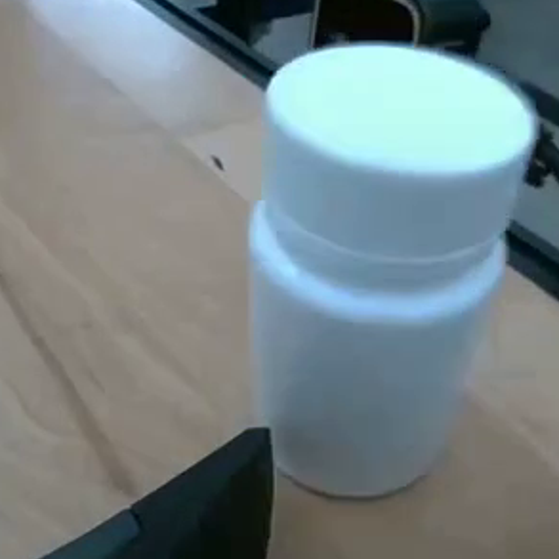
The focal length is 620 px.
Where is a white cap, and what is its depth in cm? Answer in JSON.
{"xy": [401, 128], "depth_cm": 7.2}
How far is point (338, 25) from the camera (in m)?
0.176
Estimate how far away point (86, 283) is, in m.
0.150
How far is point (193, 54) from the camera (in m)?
0.243
